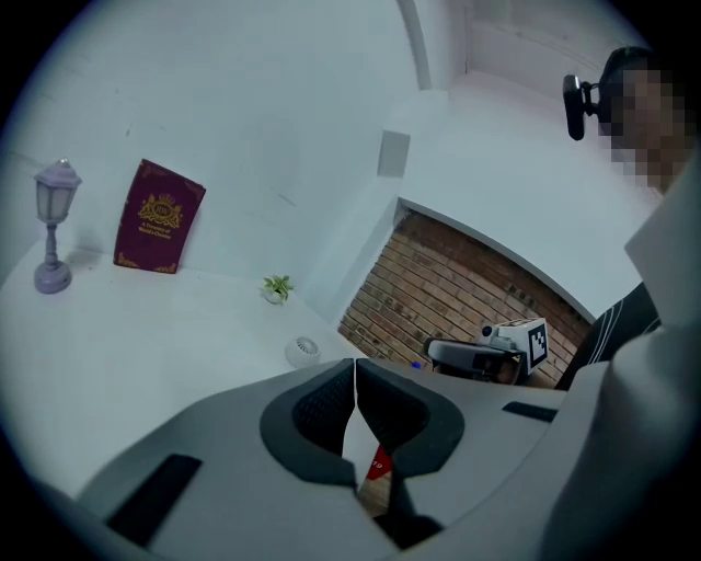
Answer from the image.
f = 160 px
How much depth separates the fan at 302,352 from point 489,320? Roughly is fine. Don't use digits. Thirty-seven centimetres.
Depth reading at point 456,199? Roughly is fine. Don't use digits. Sixty-six centimetres.
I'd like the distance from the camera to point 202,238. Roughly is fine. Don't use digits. Thirty-five centimetres.
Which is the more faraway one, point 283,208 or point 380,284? Point 380,284.
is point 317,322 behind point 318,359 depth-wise Yes.
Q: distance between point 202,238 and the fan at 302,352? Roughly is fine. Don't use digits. Forty centimetres.
